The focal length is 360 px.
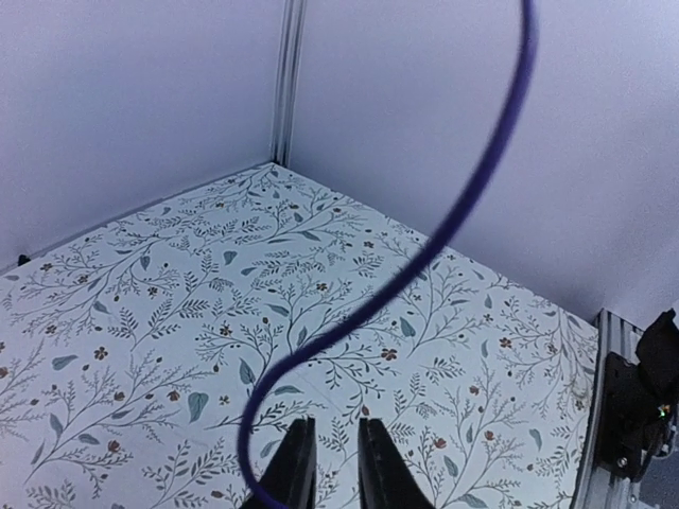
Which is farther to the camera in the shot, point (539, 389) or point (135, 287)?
point (135, 287)

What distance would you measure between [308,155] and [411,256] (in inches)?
13.87

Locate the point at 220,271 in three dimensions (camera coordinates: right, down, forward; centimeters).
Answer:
(-15.0, 2.9, 45.0)

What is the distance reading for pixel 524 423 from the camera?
32.2 cm

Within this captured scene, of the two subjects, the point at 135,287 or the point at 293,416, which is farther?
the point at 135,287

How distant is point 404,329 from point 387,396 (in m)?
0.099

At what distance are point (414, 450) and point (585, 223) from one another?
0.437 m

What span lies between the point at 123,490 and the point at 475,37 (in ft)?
2.304

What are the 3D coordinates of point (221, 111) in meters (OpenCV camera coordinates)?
(-0.215, -0.258, 0.622)

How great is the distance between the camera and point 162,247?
0.471m

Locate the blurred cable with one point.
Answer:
[440, 228]

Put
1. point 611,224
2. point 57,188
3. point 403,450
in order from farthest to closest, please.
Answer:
point 611,224, point 57,188, point 403,450

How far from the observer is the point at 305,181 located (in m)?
0.695

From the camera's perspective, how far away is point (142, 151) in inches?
20.67

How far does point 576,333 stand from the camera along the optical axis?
1.469ft

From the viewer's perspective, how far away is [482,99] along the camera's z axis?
19.95 inches

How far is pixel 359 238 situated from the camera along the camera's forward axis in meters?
0.563

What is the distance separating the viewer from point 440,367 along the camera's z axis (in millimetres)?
378
